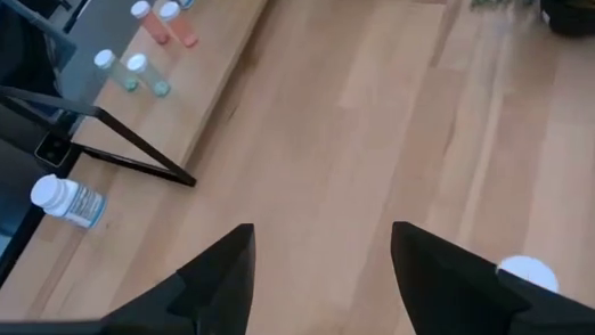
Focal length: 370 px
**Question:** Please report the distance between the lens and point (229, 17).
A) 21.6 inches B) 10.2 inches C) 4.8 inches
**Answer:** A

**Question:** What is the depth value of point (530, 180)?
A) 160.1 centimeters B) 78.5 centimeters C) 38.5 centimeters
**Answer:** C

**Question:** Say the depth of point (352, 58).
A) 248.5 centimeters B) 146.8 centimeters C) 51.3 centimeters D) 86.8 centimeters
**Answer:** C

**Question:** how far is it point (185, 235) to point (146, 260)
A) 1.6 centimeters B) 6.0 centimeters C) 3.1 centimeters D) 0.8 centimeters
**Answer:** B

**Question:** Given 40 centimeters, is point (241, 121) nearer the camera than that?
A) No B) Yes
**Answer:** A

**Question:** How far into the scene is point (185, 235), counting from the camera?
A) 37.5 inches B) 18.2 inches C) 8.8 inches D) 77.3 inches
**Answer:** B

